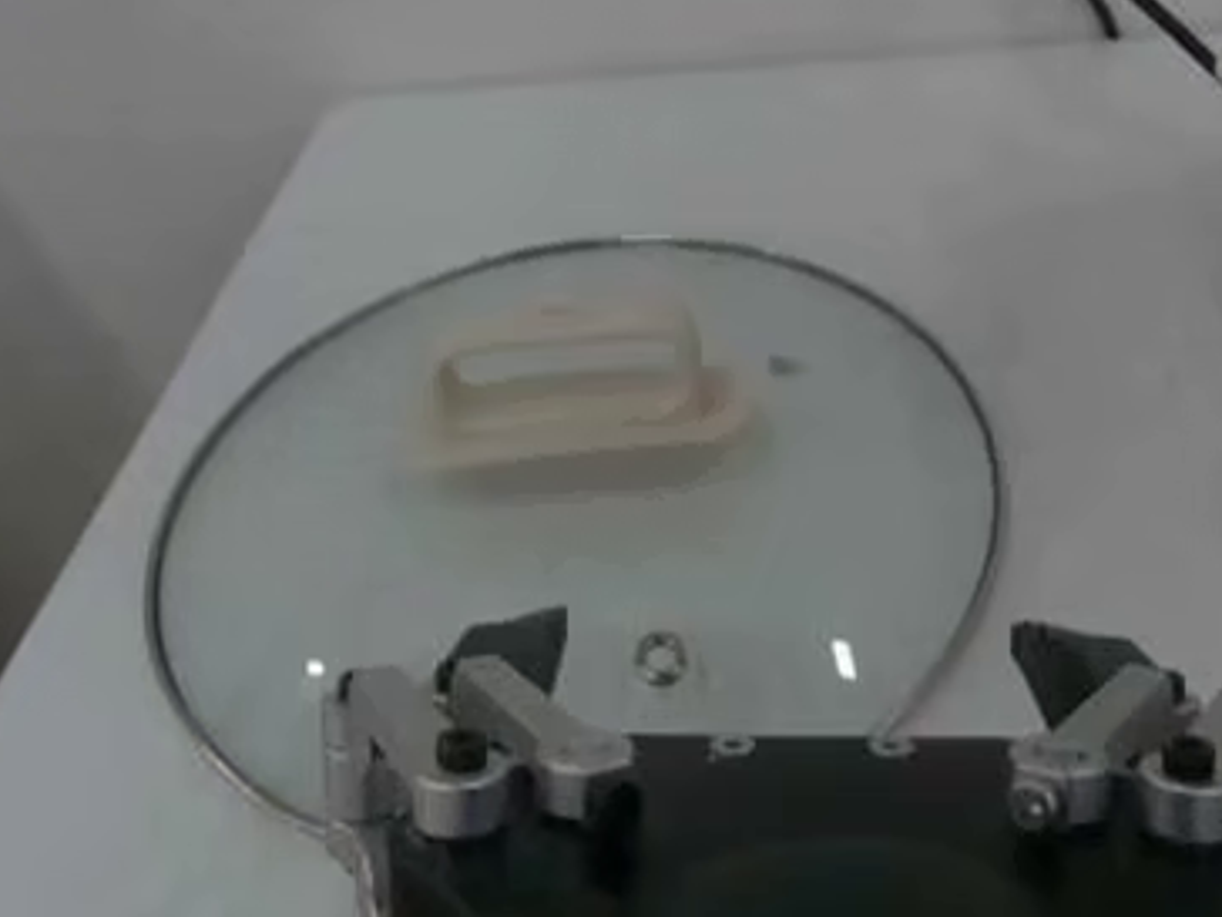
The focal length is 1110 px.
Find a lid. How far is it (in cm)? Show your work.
Location: (642, 431)
Opposite edges: (149, 583), (990, 443)
Apparent size = √((990 − 149)² + (583 − 443)²) = 853 px
Physical size ≈ 28.2 cm
Distance from the camera = focal length × physical size ÷ apparent size = 1110 × 28.2 ÷ 853 = 36.7 cm
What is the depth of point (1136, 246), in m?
0.47
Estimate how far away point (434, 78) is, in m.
0.63
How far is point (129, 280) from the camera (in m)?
0.69
